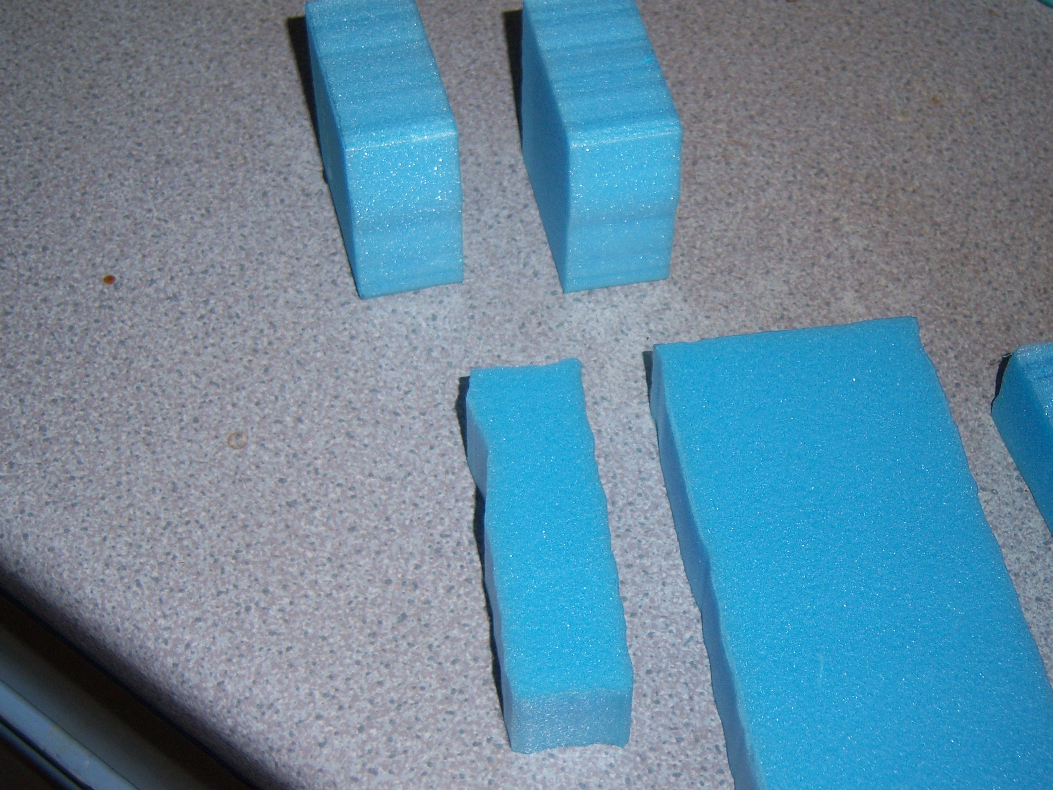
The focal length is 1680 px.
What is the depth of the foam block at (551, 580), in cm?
45.8
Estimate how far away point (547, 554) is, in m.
0.443
